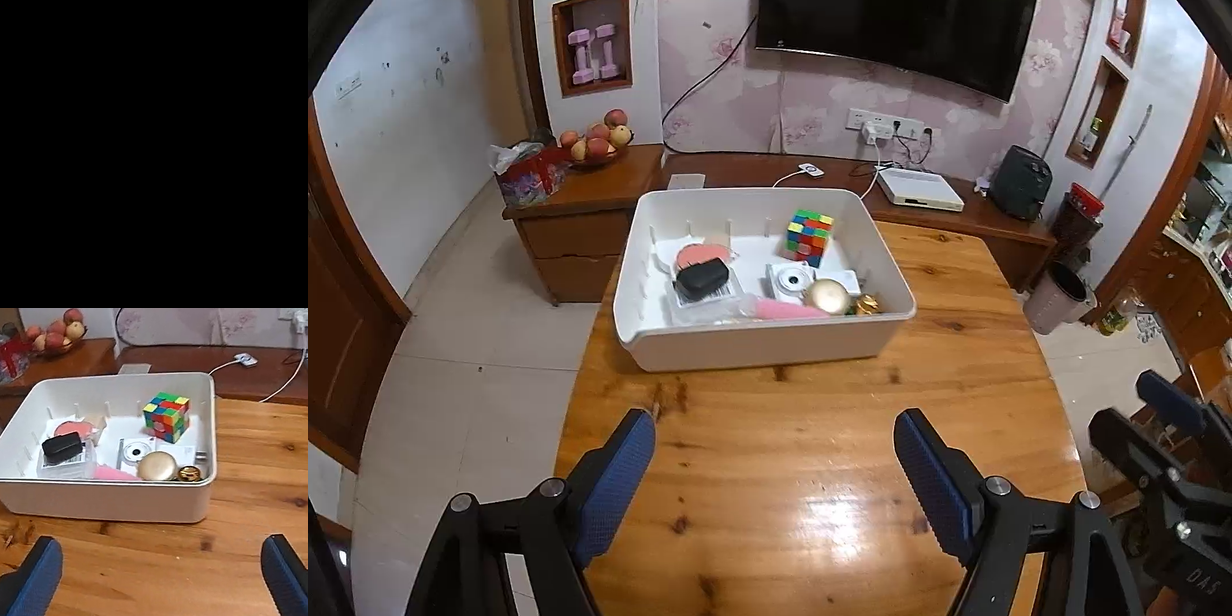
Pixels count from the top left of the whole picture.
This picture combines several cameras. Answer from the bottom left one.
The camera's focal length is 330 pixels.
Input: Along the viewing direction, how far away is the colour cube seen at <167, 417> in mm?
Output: 498 mm.
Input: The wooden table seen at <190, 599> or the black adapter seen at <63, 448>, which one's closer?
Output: The wooden table.
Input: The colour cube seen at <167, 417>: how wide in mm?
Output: 74 mm.
